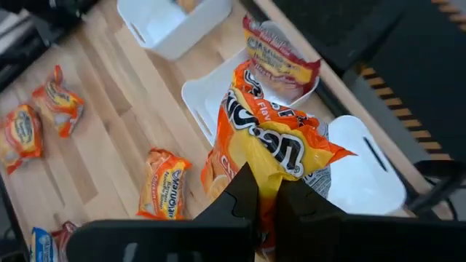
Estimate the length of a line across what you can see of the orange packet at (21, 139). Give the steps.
True span ≈ 14.7 cm
Endpoints: (21, 105), (21, 165)
Span in pixels = 165 - 105 = 60 px
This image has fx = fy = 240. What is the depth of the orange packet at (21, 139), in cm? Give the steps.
Depth = focal length * true span / span in pixels = 240 * 14.7 / 60 = 58.8 cm
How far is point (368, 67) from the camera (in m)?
1.163
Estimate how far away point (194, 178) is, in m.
0.459
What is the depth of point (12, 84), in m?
0.623
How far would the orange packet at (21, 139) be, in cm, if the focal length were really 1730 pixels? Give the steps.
Depth = focal length * true span / span in pixels = 1730 * 14.7 / 60 = 423.9 cm
